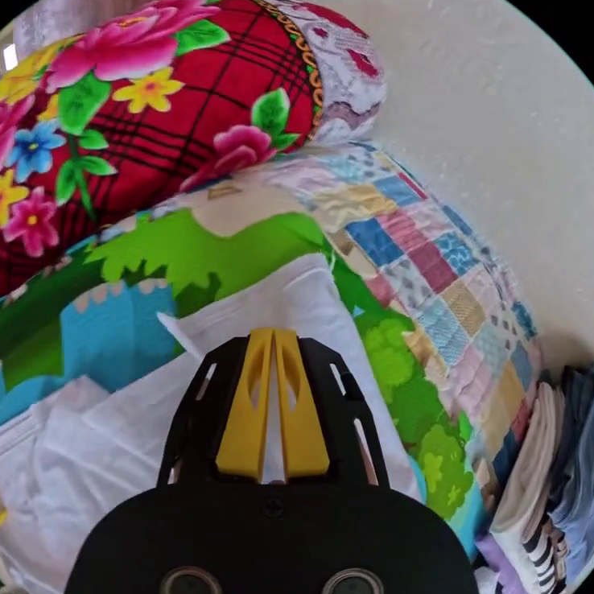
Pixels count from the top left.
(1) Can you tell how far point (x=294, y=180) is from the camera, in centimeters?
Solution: around 26.7 centimeters
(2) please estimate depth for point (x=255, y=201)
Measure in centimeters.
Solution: around 22.9 centimeters
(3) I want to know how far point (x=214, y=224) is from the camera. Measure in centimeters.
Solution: around 20.4 centimeters
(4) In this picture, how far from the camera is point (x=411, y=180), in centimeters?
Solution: around 33.7 centimeters
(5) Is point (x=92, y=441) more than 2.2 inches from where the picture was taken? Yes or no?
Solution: yes
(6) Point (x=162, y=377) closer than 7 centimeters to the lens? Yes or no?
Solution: no
